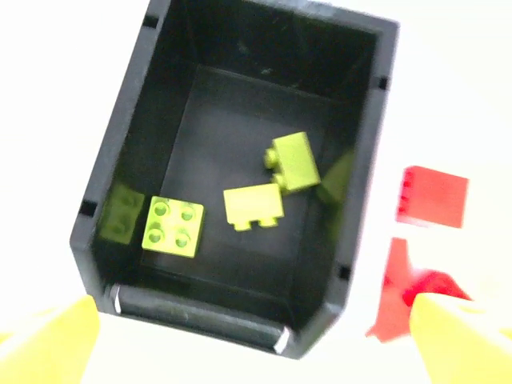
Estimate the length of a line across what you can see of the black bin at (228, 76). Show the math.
True size ~ 11.8 cm
Edge pixels: (105, 131), (366, 194)
Apparent size = sqrt((366 - 105)**2 + (194 - 131)**2) = 268 px
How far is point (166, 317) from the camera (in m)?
0.169
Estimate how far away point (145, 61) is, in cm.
14.2
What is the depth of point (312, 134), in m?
0.220
